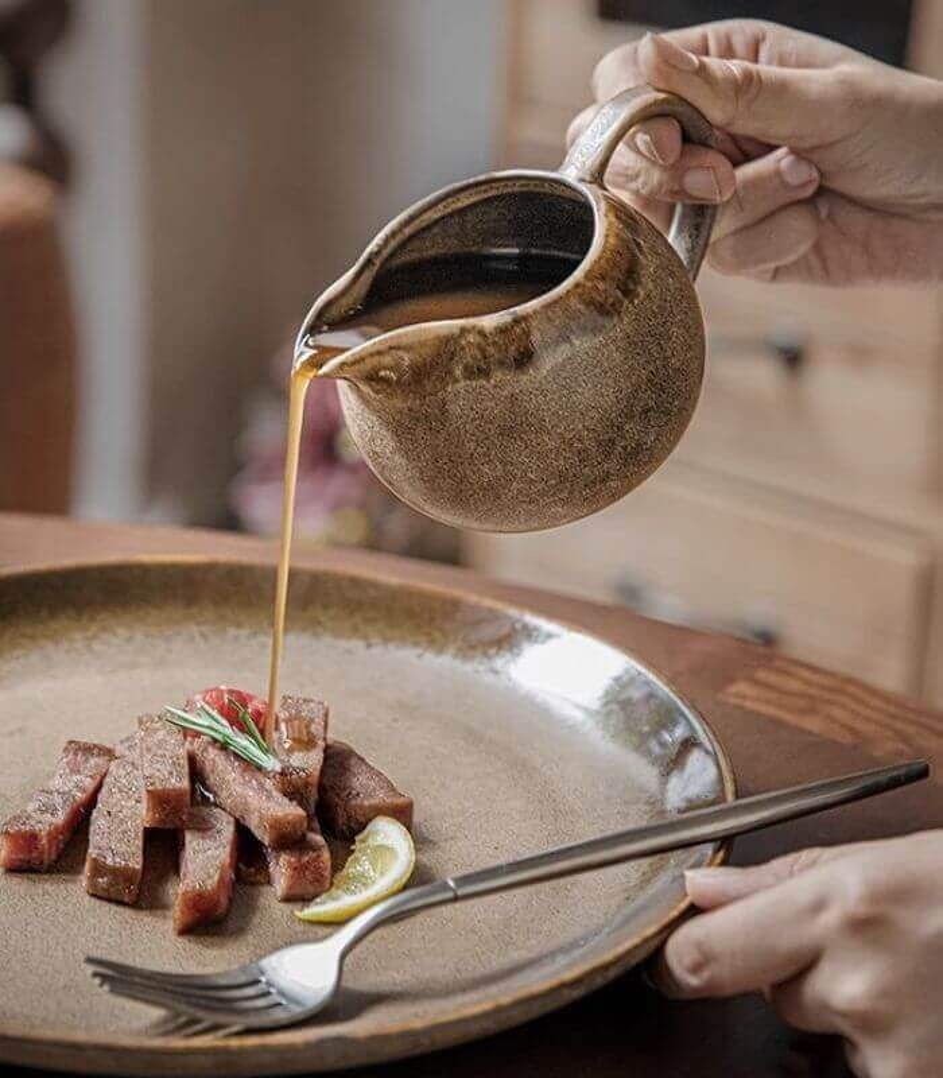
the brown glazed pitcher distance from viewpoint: 682 millimetres
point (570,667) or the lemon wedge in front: The lemon wedge
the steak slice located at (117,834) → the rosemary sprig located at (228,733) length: 52 millimetres
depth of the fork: 644 millimetres
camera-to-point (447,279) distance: 737 millimetres
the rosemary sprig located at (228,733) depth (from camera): 738 millimetres
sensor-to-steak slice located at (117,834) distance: 698 millimetres
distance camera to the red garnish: 761 millimetres
